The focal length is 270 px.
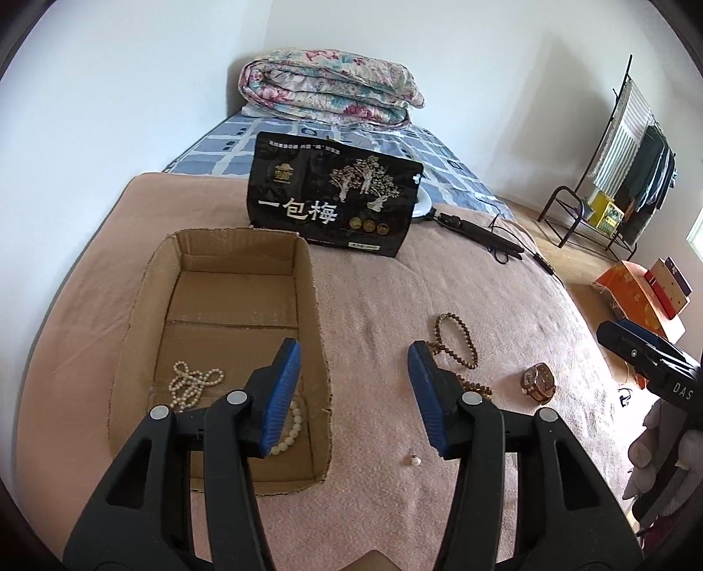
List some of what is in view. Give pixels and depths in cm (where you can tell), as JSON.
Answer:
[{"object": "pearl necklace", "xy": [193, 384]}, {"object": "cardboard box", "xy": [229, 307], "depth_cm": 28.0}, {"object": "white bead bracelet", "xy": [294, 429]}]

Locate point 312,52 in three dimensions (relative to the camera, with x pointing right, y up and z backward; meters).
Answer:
(-0.152, 0.841, -0.747)

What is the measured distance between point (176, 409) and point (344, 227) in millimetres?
310

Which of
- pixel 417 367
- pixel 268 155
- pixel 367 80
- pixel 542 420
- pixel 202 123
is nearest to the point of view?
pixel 542 420

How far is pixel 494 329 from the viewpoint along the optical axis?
1.163 feet

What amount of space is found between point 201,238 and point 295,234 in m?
0.115

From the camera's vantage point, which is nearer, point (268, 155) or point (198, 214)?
point (268, 155)

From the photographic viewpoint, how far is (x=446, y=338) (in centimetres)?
32.7

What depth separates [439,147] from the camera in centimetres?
112.2

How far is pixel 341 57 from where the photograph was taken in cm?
77.1

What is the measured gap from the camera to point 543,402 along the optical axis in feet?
0.882

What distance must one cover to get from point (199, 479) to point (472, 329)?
0.366 meters

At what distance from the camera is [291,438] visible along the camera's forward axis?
0.197 metres

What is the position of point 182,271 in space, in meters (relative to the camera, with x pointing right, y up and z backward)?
(-0.215, 0.007, -0.293)

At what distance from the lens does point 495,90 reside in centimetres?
122.6

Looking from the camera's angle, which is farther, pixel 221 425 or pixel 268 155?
pixel 268 155

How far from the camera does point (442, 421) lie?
69 mm

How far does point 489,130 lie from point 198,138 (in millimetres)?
1667
